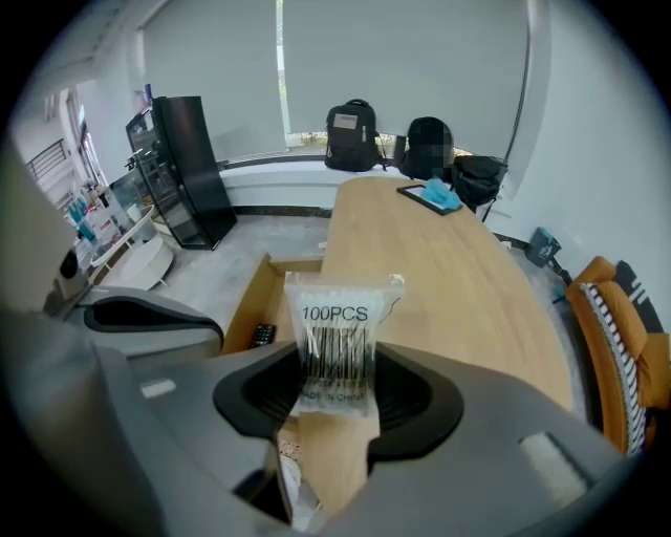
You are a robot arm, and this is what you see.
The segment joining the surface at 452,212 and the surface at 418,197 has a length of 12 cm.
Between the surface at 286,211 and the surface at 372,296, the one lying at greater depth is the surface at 286,211.
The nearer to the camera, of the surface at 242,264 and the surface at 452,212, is the surface at 452,212.
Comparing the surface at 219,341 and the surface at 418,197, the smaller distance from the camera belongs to the surface at 219,341.
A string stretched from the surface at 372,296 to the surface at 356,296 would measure 1 cm.
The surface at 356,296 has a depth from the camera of 10 cm.
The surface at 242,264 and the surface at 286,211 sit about 57 cm from each other.
